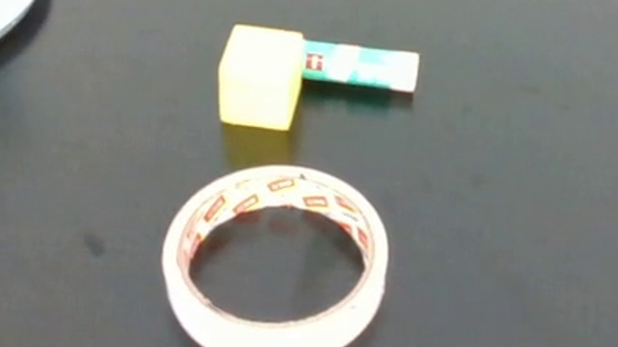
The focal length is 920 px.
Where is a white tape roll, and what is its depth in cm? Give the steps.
Pixel: (237, 340)
Endpoints: (162, 267), (386, 267)
Span in the image = 386 − 162 = 224 px
Real span ≈ 9.3 cm
Distance = focal length × real span ÷ span in the image = 920 × 9.3 ÷ 224 = 38.2 cm
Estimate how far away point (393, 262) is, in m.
0.419
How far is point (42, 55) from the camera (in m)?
0.507
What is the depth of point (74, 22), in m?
0.531
